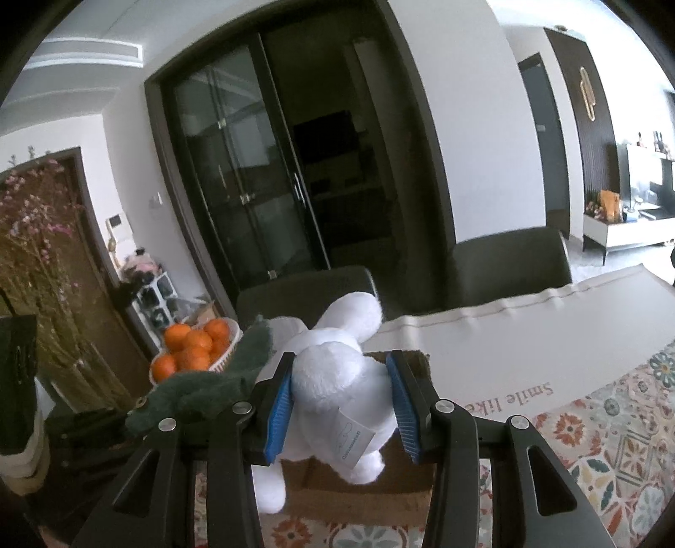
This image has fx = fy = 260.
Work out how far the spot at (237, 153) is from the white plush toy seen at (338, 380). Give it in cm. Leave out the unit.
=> 154.6
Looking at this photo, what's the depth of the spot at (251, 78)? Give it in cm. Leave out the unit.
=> 102.8
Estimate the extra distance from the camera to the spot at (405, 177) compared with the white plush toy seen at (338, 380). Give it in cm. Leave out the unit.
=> 124.2
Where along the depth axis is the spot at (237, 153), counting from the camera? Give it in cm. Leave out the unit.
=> 126.4
